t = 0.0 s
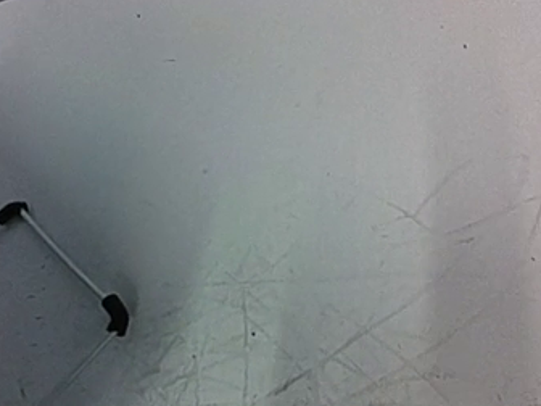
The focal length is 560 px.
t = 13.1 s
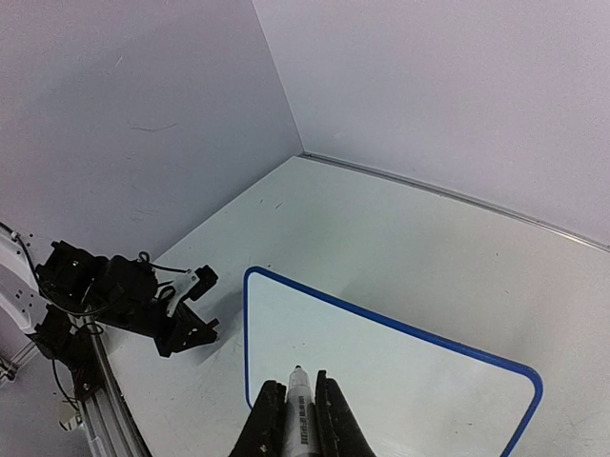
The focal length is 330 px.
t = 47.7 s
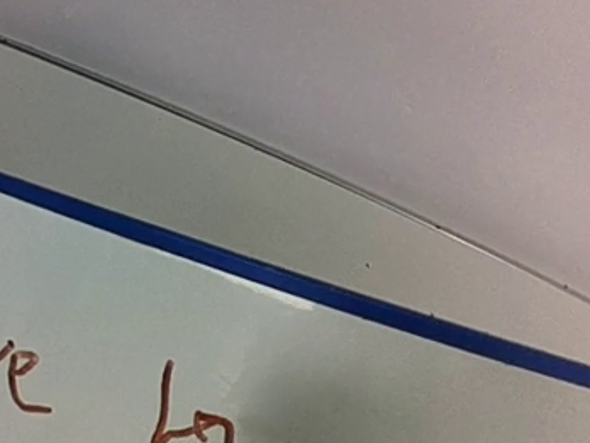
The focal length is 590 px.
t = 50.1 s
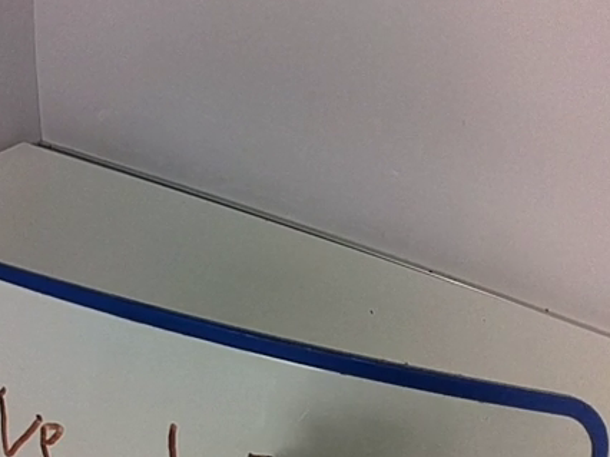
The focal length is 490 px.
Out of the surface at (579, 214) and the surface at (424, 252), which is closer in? The surface at (579, 214).
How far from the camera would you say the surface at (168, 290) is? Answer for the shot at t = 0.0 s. Around 314mm.
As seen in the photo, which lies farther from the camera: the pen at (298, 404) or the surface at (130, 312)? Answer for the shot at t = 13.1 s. The surface at (130, 312).
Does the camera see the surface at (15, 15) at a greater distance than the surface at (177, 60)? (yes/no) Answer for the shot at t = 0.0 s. Yes.
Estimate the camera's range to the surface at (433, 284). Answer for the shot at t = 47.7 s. Around 504mm.
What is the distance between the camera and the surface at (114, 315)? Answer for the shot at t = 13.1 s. Around 379mm.
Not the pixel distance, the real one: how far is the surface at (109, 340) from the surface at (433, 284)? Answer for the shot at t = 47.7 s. Around 388mm.
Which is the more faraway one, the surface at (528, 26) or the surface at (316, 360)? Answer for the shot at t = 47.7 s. The surface at (528, 26).
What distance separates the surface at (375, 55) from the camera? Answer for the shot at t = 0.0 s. Around 359mm.
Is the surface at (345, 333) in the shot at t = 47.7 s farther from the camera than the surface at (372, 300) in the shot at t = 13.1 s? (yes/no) No.
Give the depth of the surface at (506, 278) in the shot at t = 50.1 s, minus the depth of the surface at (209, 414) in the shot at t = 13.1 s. 151mm.
